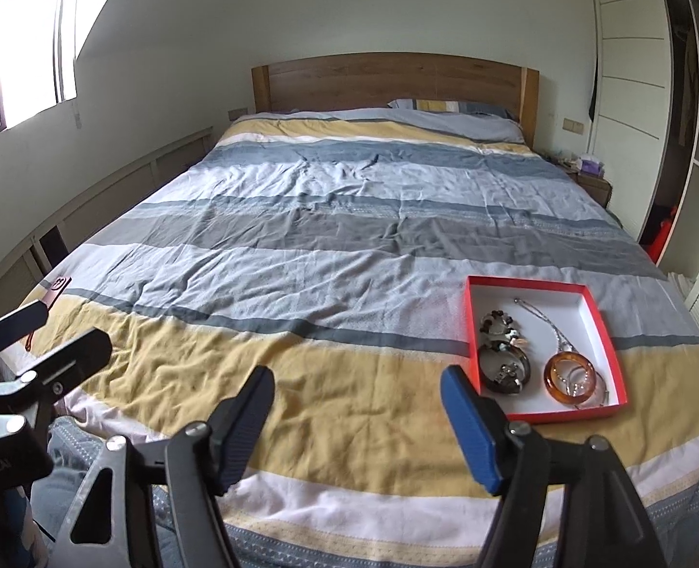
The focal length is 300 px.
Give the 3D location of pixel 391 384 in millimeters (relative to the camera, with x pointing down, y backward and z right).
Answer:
(112, -317, 46)

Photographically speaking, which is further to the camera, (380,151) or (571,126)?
(571,126)

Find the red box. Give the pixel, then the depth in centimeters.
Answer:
[474, 332], 32.0 centimeters

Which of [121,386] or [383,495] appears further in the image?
[121,386]

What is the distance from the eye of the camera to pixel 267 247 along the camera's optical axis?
55.2 cm

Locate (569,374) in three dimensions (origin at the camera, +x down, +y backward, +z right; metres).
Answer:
(0.113, -0.290, 0.279)

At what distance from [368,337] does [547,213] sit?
0.632 metres

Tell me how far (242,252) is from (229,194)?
364 millimetres

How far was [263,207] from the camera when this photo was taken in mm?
704

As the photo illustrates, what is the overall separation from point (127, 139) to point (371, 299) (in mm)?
1725

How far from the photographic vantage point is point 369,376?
328 mm

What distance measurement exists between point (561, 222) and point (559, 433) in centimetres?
58.9

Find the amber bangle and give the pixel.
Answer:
[571,374]

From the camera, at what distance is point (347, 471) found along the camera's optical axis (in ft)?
0.793

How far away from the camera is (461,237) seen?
21.74 inches

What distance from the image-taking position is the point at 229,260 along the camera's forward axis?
52.3 centimetres

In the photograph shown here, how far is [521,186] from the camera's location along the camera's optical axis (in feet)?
2.652

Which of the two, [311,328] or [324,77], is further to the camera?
[324,77]

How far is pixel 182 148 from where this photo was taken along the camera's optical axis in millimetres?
1690
